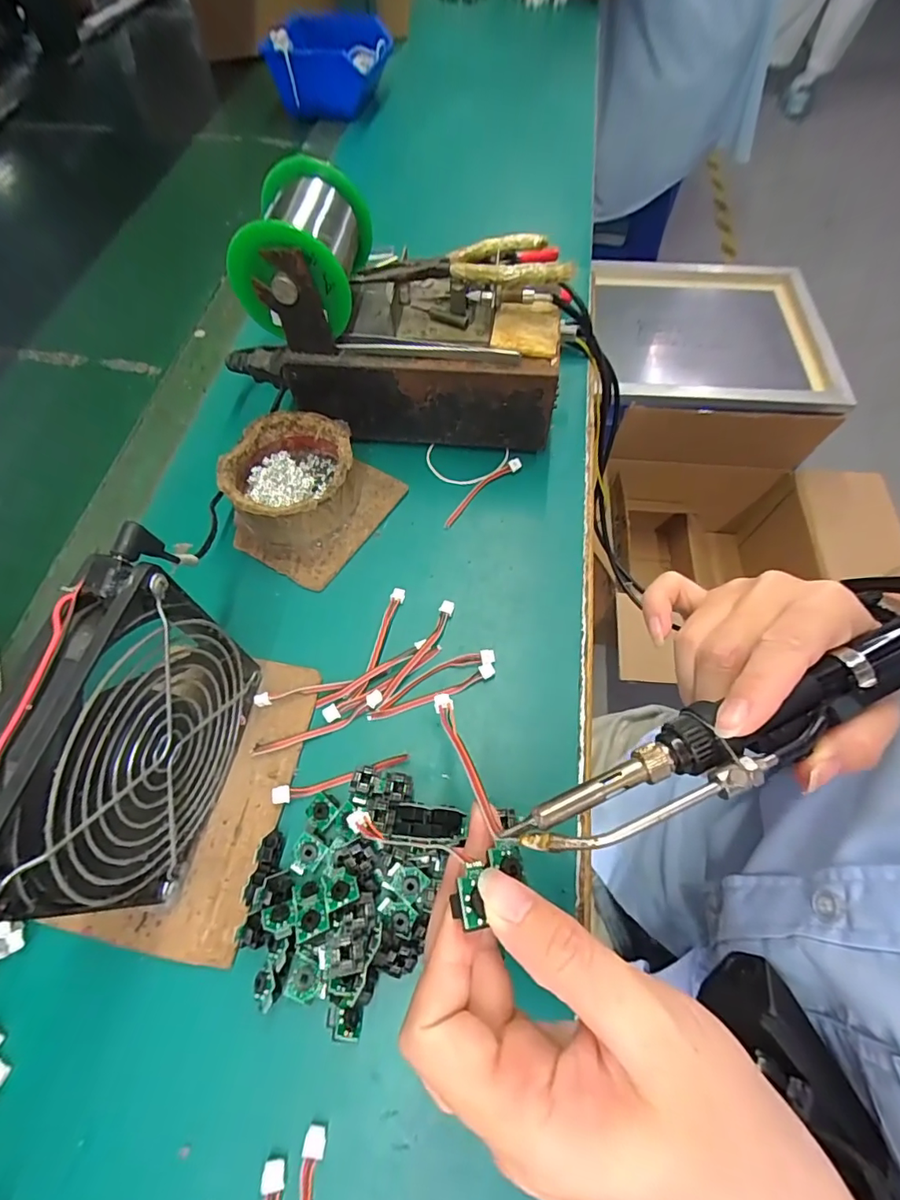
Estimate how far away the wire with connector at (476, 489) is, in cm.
35.5
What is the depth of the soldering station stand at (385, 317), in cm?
34.4
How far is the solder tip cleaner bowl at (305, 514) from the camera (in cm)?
33.8
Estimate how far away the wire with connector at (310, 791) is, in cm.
26.3
